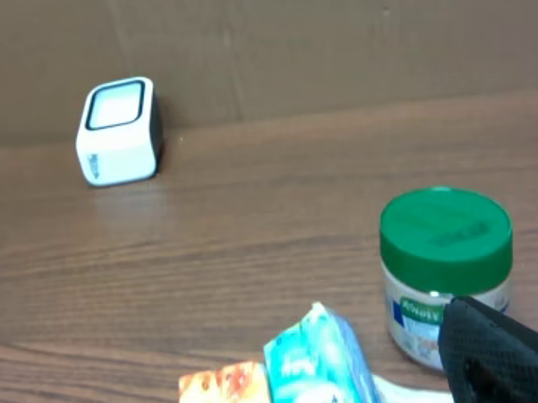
Question: Relative to the gripper's current aim, how far over and up or down is the teal packet?
Answer: 2.0 inches to the right, then 5.2 inches down.

Question: if the hand moves 5.8 inches straight ahead, does it still fall short of the teal packet
Answer: No.

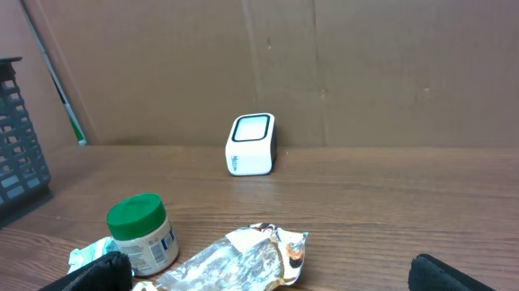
Question: if the hand moves 10 inches straight ahead, does it still fall short of the jar
Answer: No.

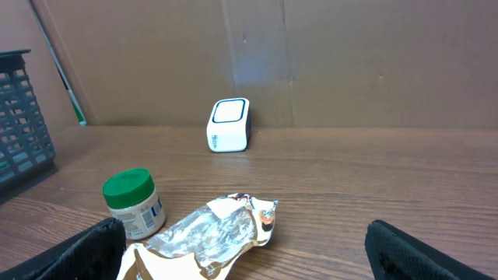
Question: if the hand moves 20 inches straight ahead, does it still fall short of the jar
Answer: No.

